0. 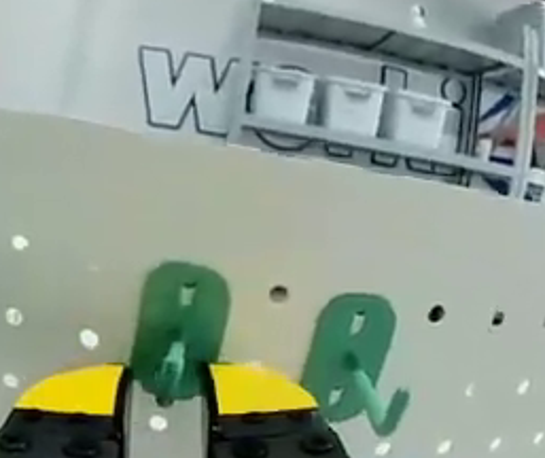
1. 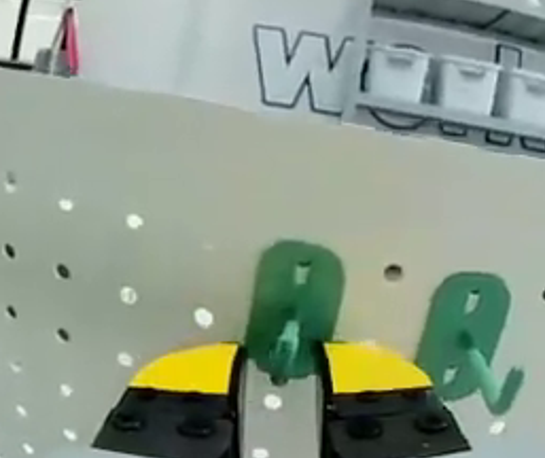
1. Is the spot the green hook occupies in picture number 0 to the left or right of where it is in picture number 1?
left
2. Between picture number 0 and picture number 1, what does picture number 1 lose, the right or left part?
right
